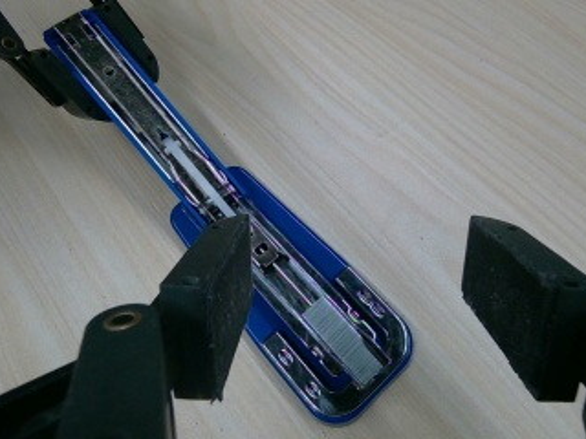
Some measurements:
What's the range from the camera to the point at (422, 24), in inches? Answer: Its depth is about 10.2 inches.
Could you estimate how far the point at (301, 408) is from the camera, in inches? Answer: It's roughly 6.9 inches from the lens.
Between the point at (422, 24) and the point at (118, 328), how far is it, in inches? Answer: roughly 10.5 inches
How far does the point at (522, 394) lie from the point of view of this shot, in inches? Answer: 6.7 inches from the camera.
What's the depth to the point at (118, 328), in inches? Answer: Approximately 2.7 inches.
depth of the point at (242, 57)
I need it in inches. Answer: Looks like 10.2 inches.
